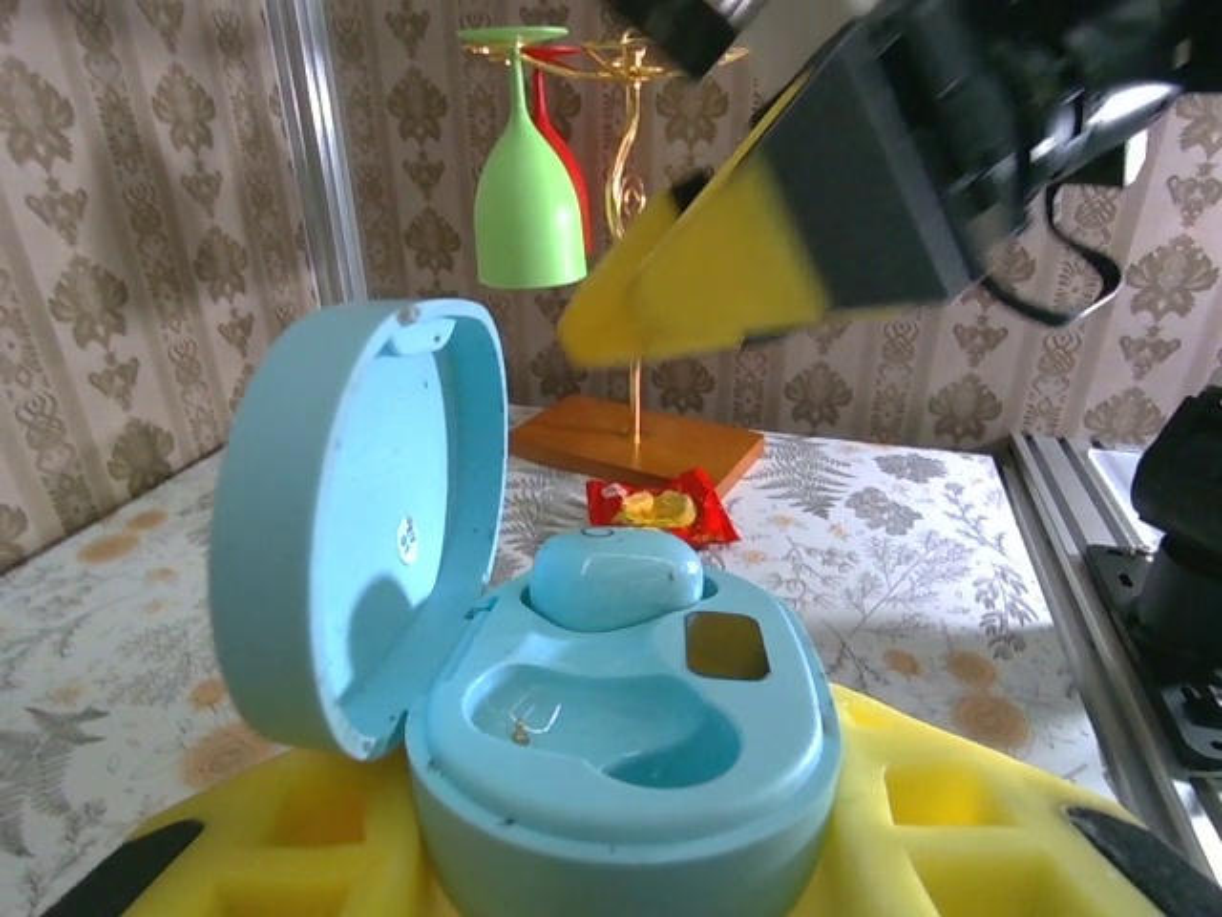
### If a crop mistakenly cut the lid out of the photo, which half was removed, right or left?
left

### If the lid swapped spots with whatever lies at the centre of the frame, would the centre item head right or left?
left

